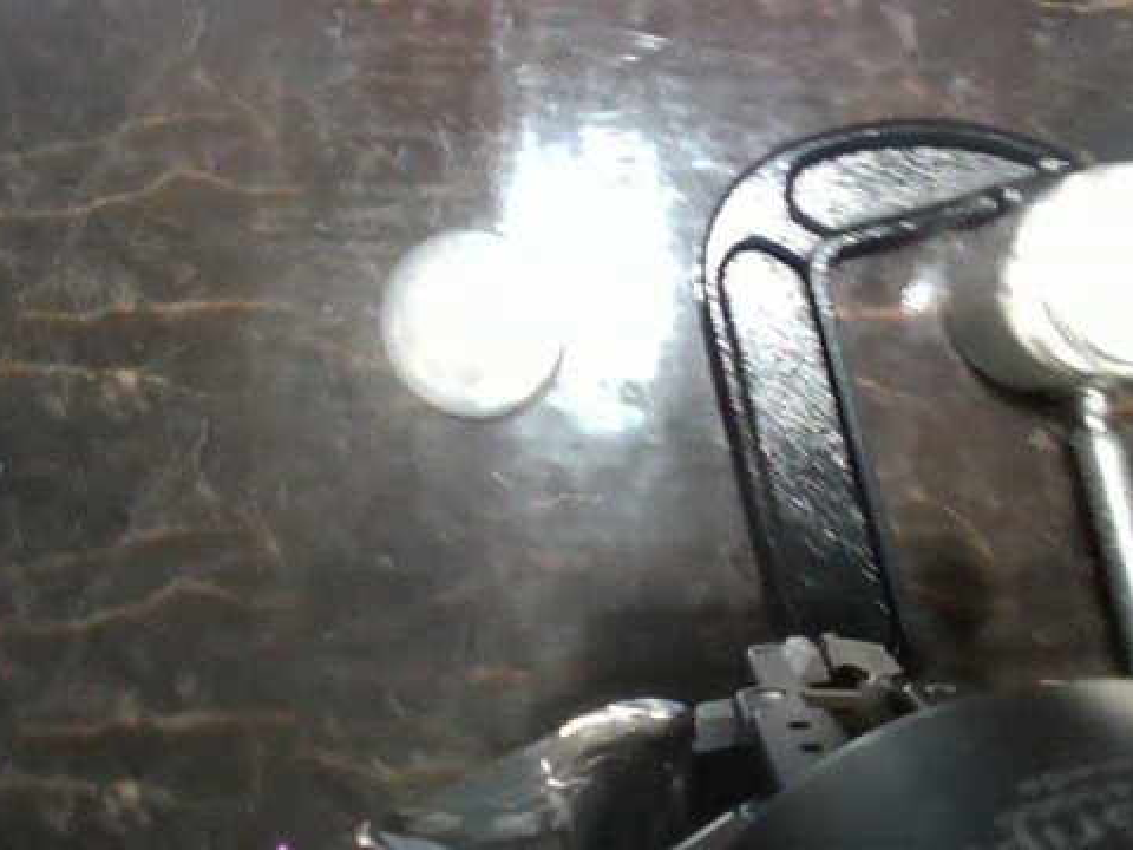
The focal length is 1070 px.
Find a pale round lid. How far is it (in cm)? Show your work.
Pixel: (470, 327)
Edge pixels: (472, 232), (472, 416)
Size in the image = 416 - 232 = 184 px
Real size ≈ 6.7 cm
Depth = focal length * real size / size in the image = 1070 * 6.7 / 184 = 39.0 cm
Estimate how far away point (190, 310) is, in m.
0.388
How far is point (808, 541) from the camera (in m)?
0.378
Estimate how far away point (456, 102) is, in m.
0.390
